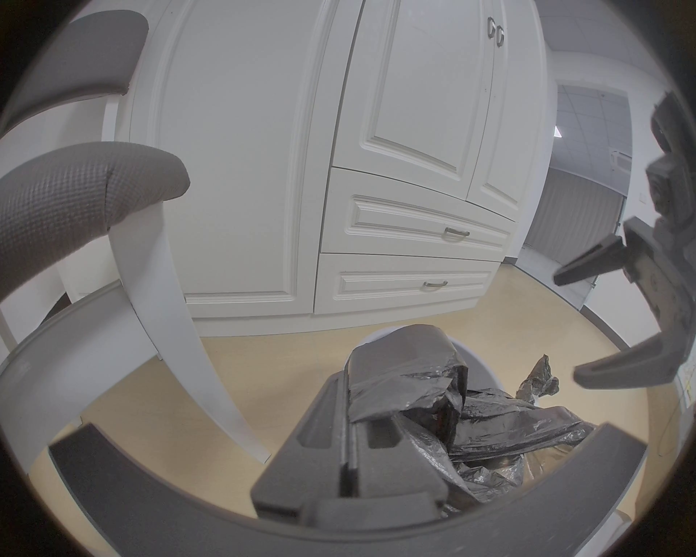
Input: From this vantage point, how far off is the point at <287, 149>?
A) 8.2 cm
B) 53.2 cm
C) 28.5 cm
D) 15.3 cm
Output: C
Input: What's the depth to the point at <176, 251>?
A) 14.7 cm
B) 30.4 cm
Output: B
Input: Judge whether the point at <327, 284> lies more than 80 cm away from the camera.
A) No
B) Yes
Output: A
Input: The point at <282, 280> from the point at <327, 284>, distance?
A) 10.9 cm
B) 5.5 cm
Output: A
